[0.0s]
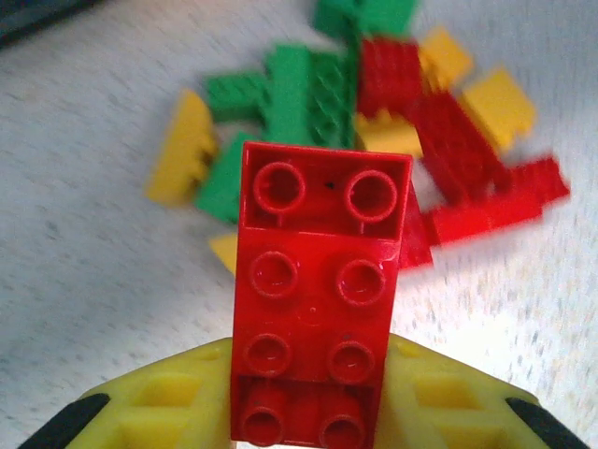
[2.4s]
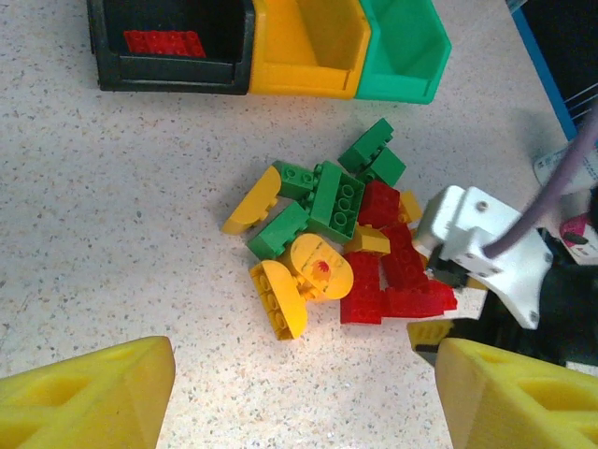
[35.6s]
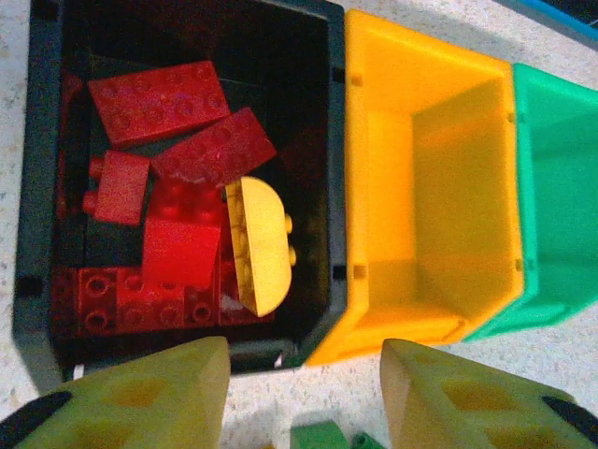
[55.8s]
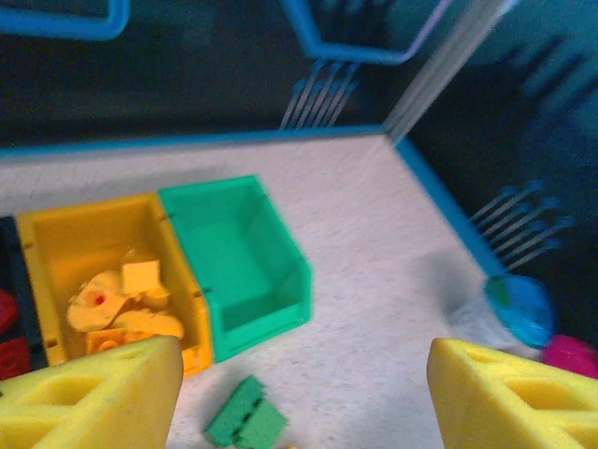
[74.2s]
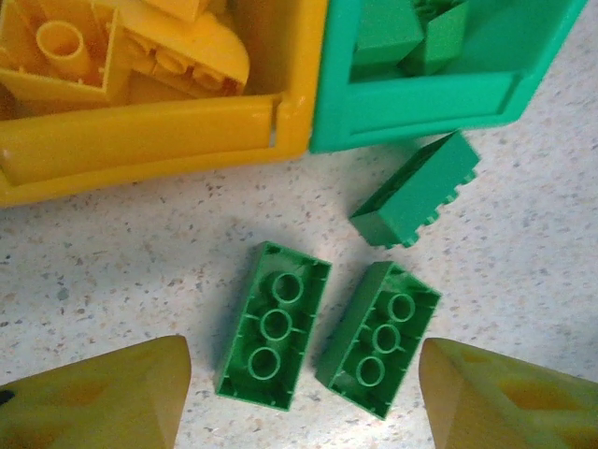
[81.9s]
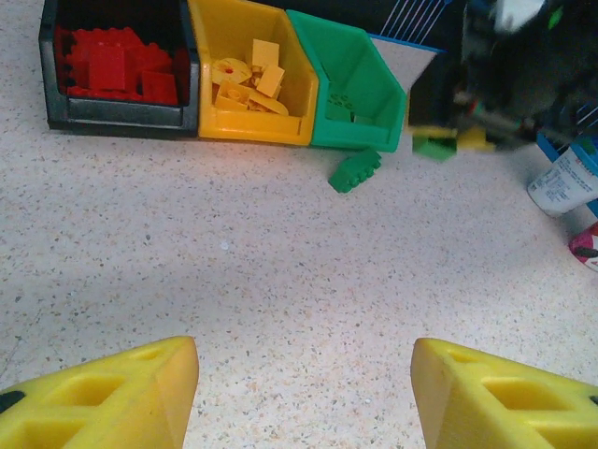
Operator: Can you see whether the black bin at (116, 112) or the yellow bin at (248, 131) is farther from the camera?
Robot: yellow bin
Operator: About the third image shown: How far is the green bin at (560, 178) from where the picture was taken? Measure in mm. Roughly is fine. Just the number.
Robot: 297
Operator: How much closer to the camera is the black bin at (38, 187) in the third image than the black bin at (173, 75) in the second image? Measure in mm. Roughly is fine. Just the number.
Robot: 178
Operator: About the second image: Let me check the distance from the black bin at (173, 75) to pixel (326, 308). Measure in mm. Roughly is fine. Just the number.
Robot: 234
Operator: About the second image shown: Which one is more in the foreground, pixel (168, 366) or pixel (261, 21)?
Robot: pixel (168, 366)
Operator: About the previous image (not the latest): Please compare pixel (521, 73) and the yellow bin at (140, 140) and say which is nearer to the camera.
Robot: yellow bin at (140, 140)
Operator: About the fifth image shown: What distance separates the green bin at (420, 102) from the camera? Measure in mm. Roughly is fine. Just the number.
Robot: 160
